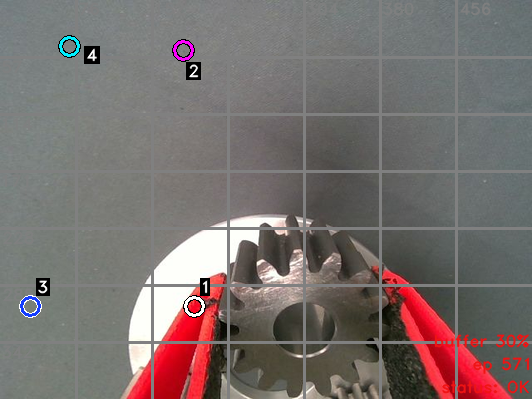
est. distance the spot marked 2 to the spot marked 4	5 cm.
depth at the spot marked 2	13 cm.
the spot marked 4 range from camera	13 cm.
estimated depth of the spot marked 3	16 cm.
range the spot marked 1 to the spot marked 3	13 cm.
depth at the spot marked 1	8 cm.
